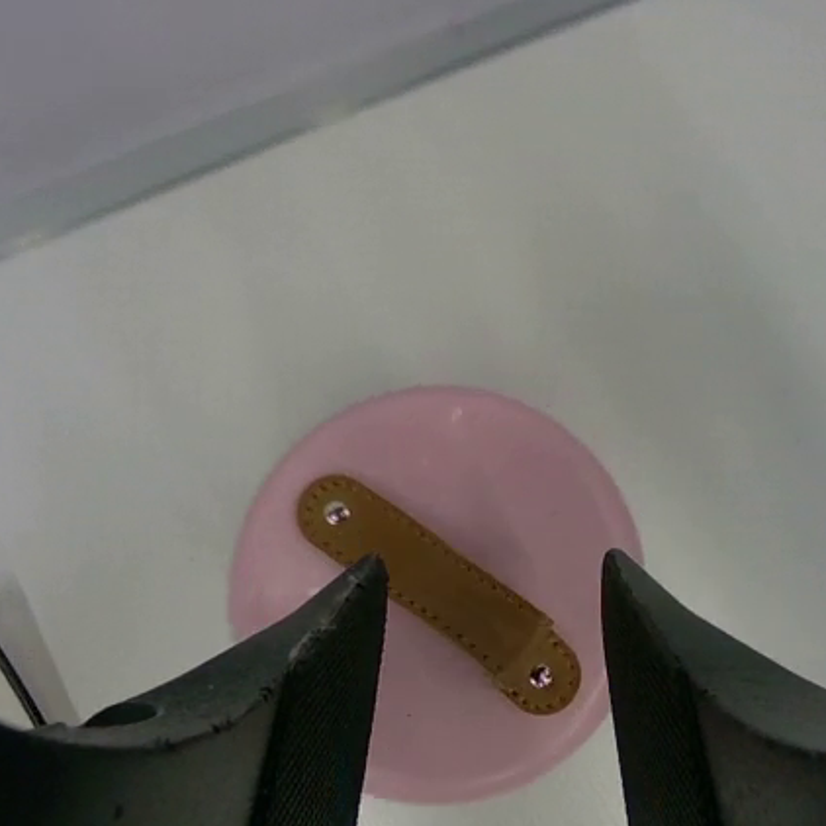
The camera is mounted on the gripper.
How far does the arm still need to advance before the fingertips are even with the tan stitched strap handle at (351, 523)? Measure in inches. 1.1 in.
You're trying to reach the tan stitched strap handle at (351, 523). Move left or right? Left.
